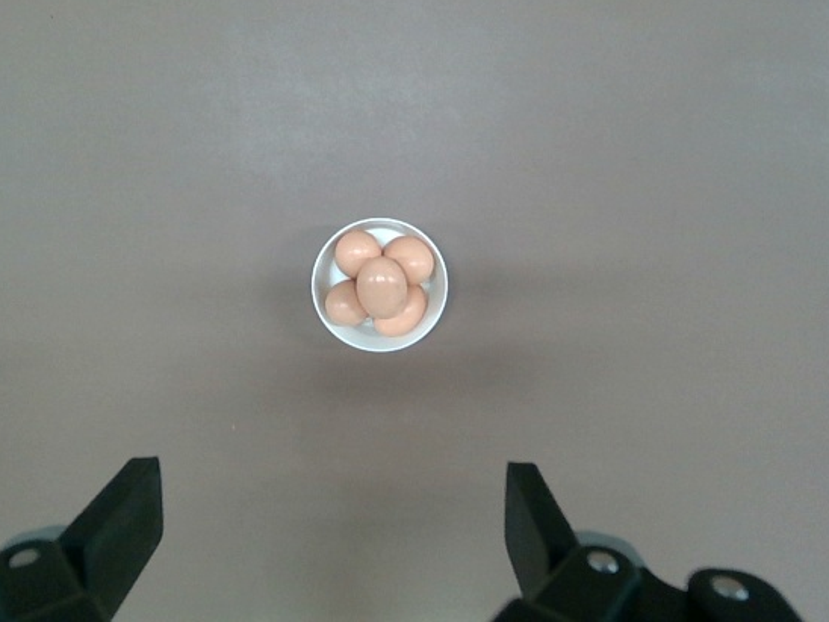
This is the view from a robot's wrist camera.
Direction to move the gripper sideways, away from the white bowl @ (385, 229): left.
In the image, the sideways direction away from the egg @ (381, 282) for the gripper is left.
